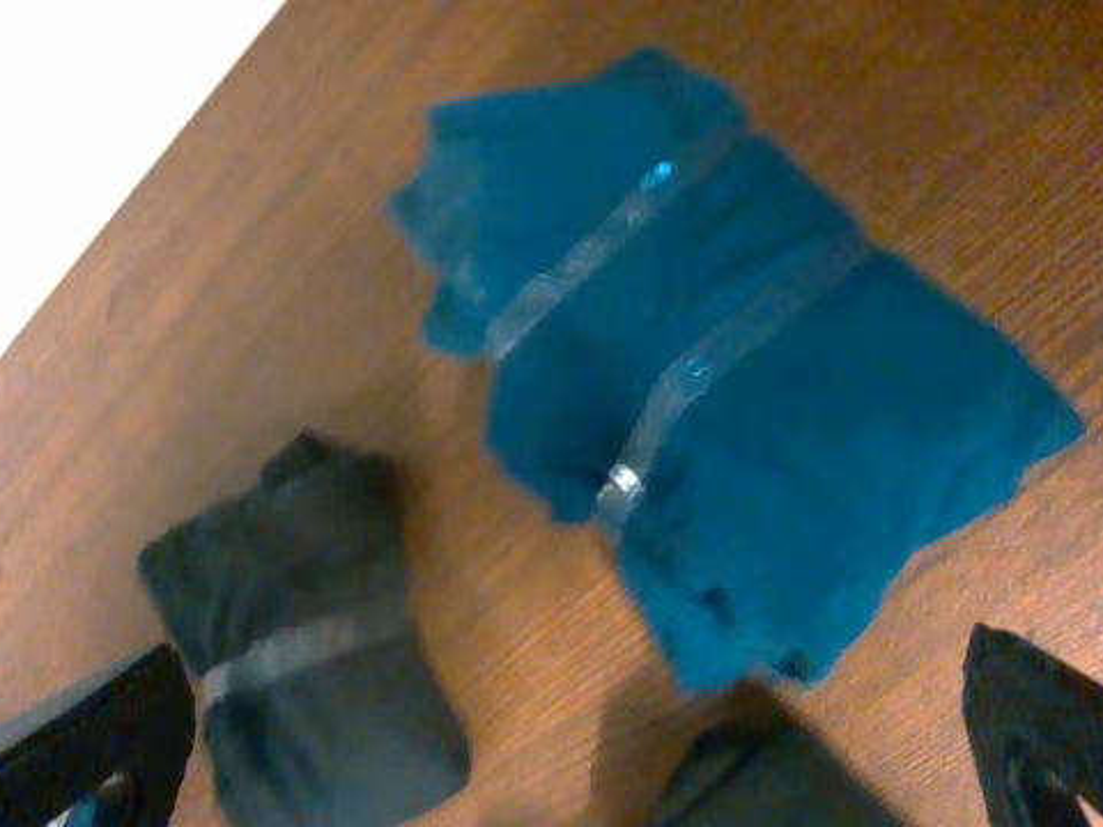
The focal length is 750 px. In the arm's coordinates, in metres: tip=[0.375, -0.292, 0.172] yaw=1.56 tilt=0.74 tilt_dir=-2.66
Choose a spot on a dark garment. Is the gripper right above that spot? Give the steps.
Dark garment: at (338, 750)
Going straight down, the gripper lands at: (731, 622)
Gap right in the image: about -0.153 m
Gap up in the image: about -0.053 m
Image right, in the arm's axes = (cos(yaw), sin(yaw)) = (cos(1.56), sin(1.56)) = (0.011, 1.000)
Image up, in the arm's axes = (-sin(yaw), cos(yaw)) = (-1.000, 0.011)
Move = gap right * image right + gap up * image up = -0.153 * (0.011, 1.000) + (-0.053) * (-1.000, 0.011) = (0.051, -0.154) m
Target = tip + move = (0.375, -0.292) + (0.051, -0.154) = (0.426, -0.446) m
Length of the move = sqrt(0.051^2 + (-0.154)^2) = 0.162 m
Lined up (within 0.02 m)? 0.162 >= 0.02, so no
